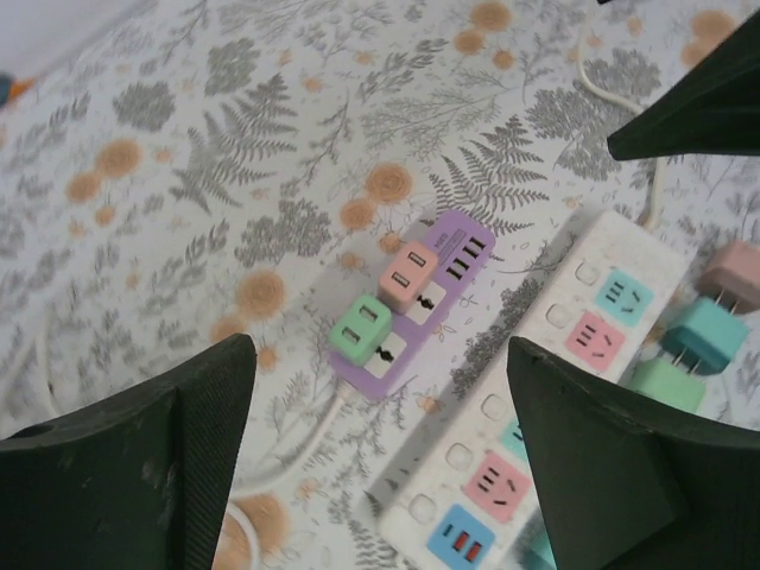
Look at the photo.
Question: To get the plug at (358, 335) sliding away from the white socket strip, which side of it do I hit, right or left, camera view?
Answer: Right.

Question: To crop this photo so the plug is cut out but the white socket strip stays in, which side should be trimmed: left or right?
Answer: Left.

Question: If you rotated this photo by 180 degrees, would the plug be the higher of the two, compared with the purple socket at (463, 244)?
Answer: Yes.

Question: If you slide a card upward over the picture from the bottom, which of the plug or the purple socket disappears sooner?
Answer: The plug.

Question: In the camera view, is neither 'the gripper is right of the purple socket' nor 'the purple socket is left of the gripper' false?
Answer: No.

